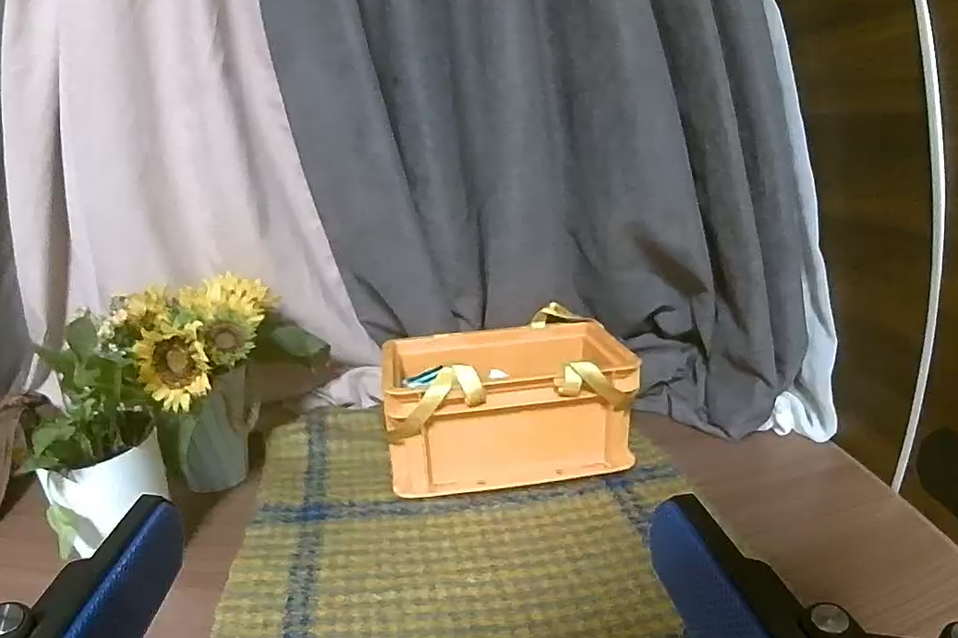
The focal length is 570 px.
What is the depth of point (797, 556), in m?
0.437
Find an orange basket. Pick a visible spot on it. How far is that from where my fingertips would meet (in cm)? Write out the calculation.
Where the fingertips would meet: at (415, 483), depth ≈ 13.1 cm
Orange basket: at (549, 415), depth ≈ 61.6 cm
Forward = object depth - fingertip depth = 61.6 - 13.1 = 48.5 cm
Right of the fingertips ≈ 14.7 cm
Down from the fingertips ≈ 5.5 cm
Distance = sqrt(forward^2 + right^2 + down^2) = sqrt(48.5^2 + 14.7^2 + 5.5^2) = 51.0 cm
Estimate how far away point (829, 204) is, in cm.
58.8
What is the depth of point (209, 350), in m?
0.592
